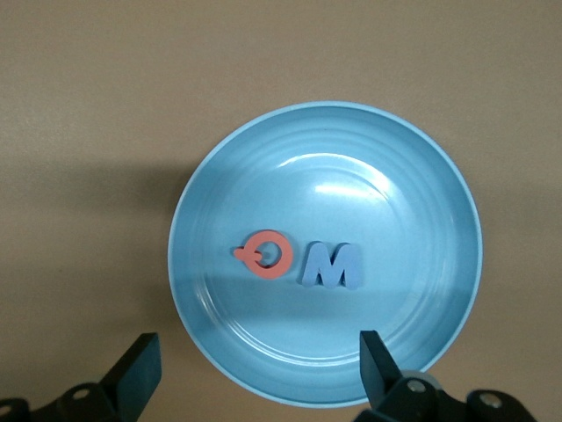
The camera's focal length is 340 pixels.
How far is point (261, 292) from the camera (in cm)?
23.7
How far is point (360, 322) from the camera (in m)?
0.240
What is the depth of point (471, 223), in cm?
21.3
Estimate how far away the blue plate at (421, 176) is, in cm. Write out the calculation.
Real span ≈ 19.7 cm
Opposite edges: (185, 325), (464, 180)
Span in pixels = √((464 − 185)² + (325 − 180)²) = 314 px
Distance from the camera = focal length × real span / span in pixels = 340 × 19.7 / 314 = 21.3 cm
